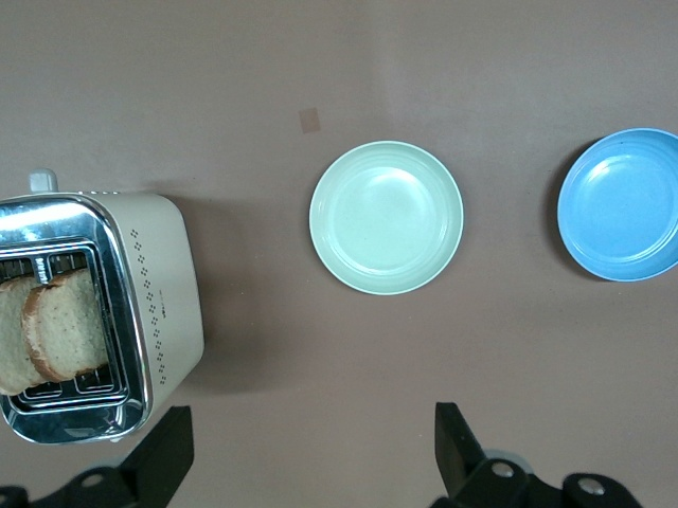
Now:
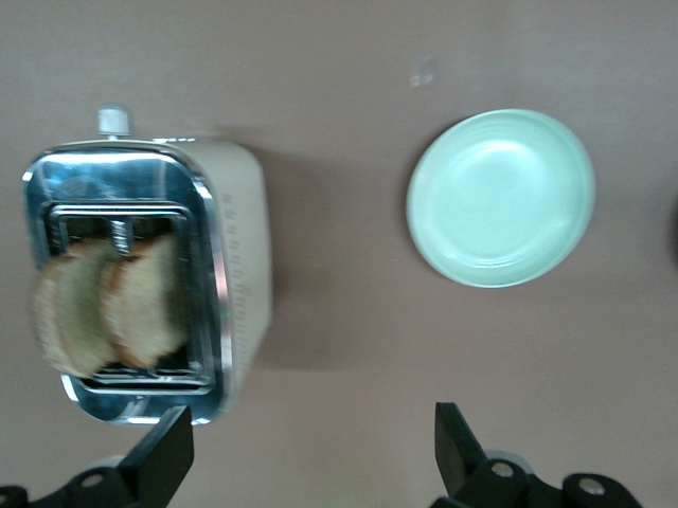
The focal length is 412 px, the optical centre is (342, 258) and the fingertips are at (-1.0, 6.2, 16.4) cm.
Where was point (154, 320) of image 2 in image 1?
[73, 340]
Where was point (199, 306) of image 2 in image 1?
[112, 324]
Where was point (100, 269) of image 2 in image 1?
[27, 301]
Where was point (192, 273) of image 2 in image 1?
[104, 296]
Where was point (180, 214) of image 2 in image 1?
[91, 247]
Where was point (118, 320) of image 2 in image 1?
[34, 336]
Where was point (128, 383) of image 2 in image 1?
[58, 404]
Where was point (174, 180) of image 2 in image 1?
[83, 220]
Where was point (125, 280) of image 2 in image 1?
[42, 304]
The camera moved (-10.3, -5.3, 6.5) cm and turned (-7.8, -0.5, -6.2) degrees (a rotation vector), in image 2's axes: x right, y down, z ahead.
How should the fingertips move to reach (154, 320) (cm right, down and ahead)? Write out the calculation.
Match in image 1: (73, 340)
Lens distortion: small
Corrected for the turn = (73, 340) rotated by (7.8, 0.5, 6.2) degrees = (77, 254)
Parallax in x = 77 - 154 = -77 px
Pixels from centre = 77 - 342 = -265 px
Depth = (focal length * move right - pixels from centre * move ahead) / parallax = (412 * (-10.3) - (-265) * 6.5) / (-77) = (-4243.6 - (-1722.5)) / (-77) = -2521.1 / (-77) = 32.7 cm
Right of the camera = (x - centre x) * depth / focal length = (154 - 342) * 32.7 / 412 = -14.9 cm
Down from the camera = (y - centre y) * depth / focal length = (320 - 258) * 32.7 / 412 = 4.9 cm
From the fingertips = (right, down, depth) - fingertips = (-14.9, 4.9, 32.7) - (-1.0, 6.2, 16.4) = (-13.9, -1.3, 16.3) cm
If I closed now, would that point be between the fingertips? no
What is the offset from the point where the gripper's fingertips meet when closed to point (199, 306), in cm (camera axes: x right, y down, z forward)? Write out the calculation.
Match in image 1: (112, 324)
Lens distortion: small
Corrected for the turn = (112, 324) rotated by (7.8, 0.5, 6.2) degrees = (116, 243)
Parallax in x = 116 - 199 = -83 px
Pixels from centre = 116 - 342 = -226 px
Depth = (focal length * move right - pixels from centre * move ahead) / parallax = (412 * (-10.3) - (-226) * 6.5) / (-83) = (-4243.6 - (-1469)) / (-83) = -2774.6 / (-83) = 33.4 cm
Right of the camera = (x - centre x) * depth / focal length = (199 - 342) * 33.4 / 412 = -11.6 cm
Down from the camera = (y - centre y) * depth / focal length = (306 - 258) * 33.4 / 412 = 3.9 cm
From the fingertips = (right, down, depth) - fingertips = (-11.6, 3.9, 33.4) - (-1.0, 6.2, 16.4) = (-10.6, -2.3, 17.0) cm
If I closed now, would that point be between the fingertips? no
